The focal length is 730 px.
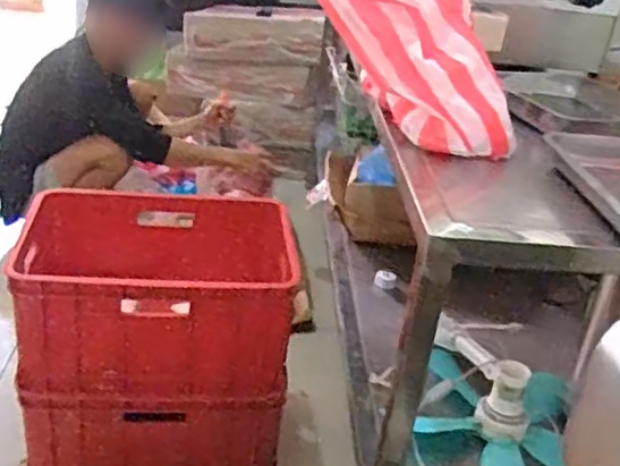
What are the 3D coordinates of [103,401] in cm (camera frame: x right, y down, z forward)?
(-40.4, 33.1, 142.4)

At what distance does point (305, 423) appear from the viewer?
181.6 centimetres

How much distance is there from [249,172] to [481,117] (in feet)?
4.496

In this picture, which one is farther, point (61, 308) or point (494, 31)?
point (494, 31)

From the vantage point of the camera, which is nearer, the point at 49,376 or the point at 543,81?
the point at 49,376

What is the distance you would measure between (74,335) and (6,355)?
1.727ft

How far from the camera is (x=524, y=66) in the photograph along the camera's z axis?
1649mm

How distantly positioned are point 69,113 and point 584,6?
1494mm

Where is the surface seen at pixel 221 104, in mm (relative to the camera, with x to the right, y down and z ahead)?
(-315, -456, 2588)

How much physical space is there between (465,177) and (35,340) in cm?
84.0

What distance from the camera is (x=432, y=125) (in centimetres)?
115.4

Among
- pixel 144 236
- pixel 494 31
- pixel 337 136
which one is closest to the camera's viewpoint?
pixel 494 31

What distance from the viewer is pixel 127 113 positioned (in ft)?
7.724

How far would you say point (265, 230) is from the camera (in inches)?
67.43

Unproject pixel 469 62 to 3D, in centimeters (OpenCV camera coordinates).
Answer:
(25.2, -26.8, 114.8)

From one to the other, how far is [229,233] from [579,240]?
901mm

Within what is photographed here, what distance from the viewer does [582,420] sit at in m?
0.512

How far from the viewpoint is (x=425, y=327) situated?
0.935 metres

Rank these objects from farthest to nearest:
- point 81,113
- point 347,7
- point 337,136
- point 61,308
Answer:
1. point 337,136
2. point 81,113
3. point 61,308
4. point 347,7

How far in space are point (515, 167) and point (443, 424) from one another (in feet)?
1.624

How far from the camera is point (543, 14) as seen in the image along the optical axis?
1566 mm

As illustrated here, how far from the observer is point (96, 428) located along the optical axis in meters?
1.437

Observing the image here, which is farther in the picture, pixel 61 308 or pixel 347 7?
pixel 61 308
